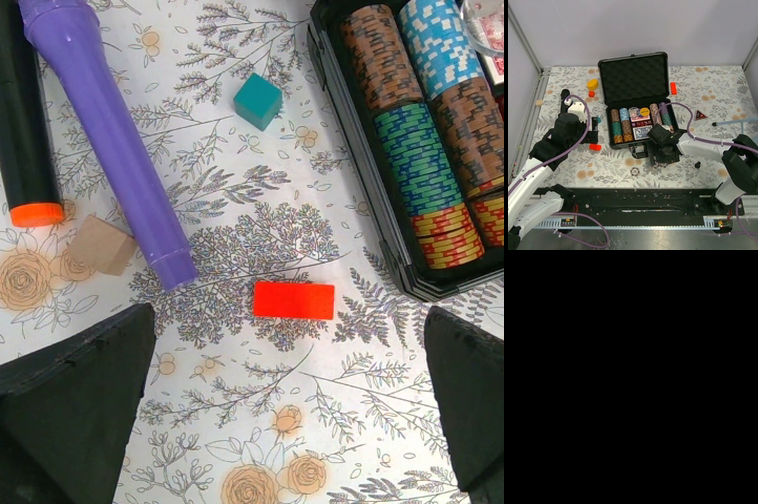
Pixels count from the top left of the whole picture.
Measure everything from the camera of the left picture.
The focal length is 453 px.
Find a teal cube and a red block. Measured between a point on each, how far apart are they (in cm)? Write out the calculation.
Teal cube: pixel (257, 100), depth ≈ 31.2 cm
Red block: pixel (294, 299), depth ≈ 30.8 cm
Offset across the image ≈ 14.0 cm
Depth offset = 31.2 - 30.8 = 0.4 cm
Straight-line distance = sqrt(offset across the image^2 + depth offset^2) = sqrt(14.0^2 + 0.4^2) = 14.0 cm
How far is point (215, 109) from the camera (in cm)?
33.7
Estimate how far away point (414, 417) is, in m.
0.316
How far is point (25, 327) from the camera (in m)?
0.318
